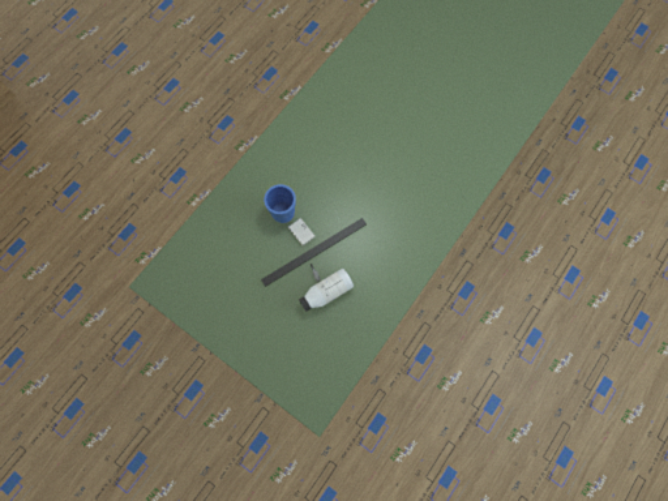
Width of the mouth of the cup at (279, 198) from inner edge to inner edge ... 6 centimeters
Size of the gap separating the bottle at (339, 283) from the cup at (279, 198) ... 15 centimeters
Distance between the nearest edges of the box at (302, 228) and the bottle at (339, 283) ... 9 centimeters
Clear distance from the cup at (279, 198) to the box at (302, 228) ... 1 centimeter
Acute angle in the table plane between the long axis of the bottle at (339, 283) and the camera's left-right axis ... 32°
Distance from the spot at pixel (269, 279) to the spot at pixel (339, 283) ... 15 centimeters
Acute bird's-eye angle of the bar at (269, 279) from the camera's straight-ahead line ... 53°
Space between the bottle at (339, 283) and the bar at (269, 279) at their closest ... 6 centimeters
